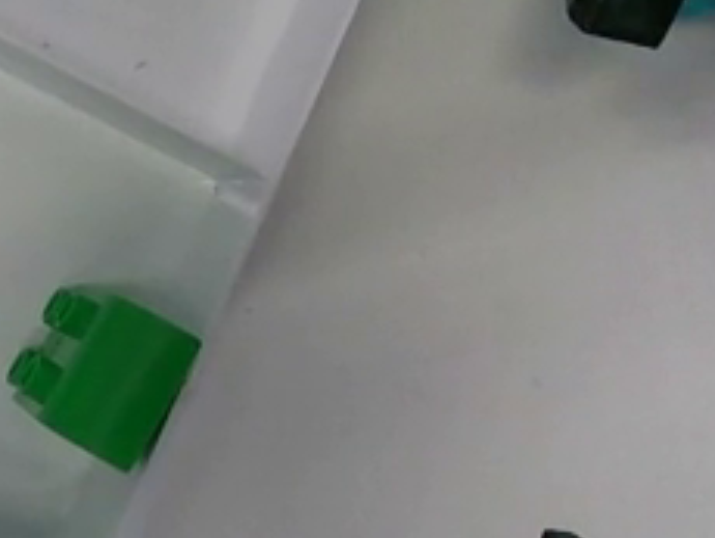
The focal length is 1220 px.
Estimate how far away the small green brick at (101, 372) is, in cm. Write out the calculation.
Actual size ≈ 3.2 cm
Edges: (65, 437), (140, 304)
Apparent size = √((140 - 65)² + (437 - 304)²) = 153 px
Distance from the camera = focal length × actual size / apparent size = 1220 × 3.2 / 153 = 25.5 cm
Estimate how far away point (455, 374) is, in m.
0.34
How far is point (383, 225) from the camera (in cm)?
32.2
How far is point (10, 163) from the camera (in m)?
0.28
